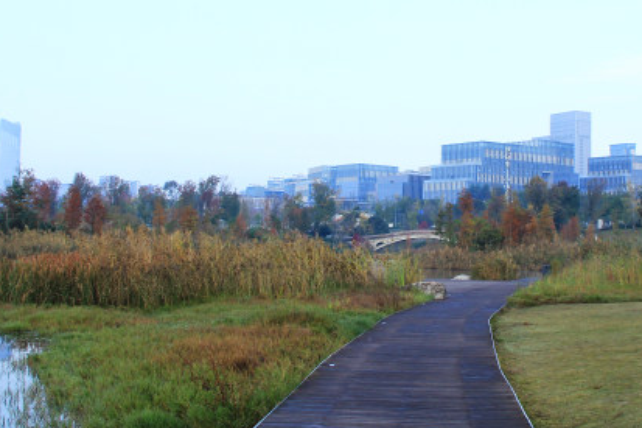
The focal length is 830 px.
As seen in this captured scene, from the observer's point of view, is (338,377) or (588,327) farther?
(588,327)

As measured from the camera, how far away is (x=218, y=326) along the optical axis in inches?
528

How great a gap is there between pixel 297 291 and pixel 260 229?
27136 millimetres

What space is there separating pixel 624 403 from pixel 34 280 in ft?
47.2

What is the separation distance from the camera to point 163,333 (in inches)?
516

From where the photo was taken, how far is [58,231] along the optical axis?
42.4m

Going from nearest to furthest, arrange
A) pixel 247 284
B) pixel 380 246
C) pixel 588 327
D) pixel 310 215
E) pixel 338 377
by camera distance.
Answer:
pixel 338 377, pixel 588 327, pixel 247 284, pixel 380 246, pixel 310 215

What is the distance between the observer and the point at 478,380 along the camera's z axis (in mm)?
8953

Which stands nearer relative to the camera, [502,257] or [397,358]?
[397,358]

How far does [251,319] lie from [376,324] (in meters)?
2.08

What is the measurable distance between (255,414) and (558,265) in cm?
1595

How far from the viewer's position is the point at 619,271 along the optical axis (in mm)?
18765

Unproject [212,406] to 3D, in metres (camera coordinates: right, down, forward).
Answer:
(-1.07, 1.93, 8.69)

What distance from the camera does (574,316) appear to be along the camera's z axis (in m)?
14.3

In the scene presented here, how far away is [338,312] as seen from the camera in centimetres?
1497

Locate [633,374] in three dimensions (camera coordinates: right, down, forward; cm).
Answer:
(332, 171, 859)

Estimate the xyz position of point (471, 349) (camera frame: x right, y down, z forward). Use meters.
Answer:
(2.04, 1.83, 11.16)

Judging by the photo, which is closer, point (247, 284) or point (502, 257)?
point (247, 284)

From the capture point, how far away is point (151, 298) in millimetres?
17291

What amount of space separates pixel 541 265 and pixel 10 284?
1955 centimetres

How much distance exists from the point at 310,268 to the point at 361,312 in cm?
299

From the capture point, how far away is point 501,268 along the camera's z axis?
2762 centimetres

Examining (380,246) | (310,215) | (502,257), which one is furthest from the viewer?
(310,215)
